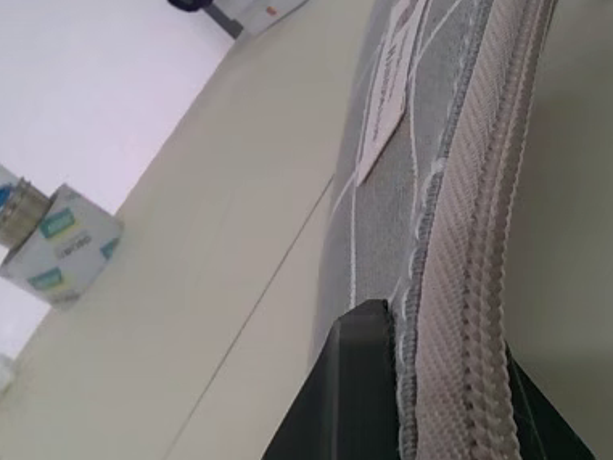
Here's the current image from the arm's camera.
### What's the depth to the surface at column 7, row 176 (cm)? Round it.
54 cm

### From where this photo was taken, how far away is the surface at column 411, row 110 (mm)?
131 mm

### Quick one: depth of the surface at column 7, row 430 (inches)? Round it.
19 in

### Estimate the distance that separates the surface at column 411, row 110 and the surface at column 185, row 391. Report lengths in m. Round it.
0.20 m

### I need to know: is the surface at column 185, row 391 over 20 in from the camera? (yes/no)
No

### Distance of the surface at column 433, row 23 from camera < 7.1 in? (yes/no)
Yes

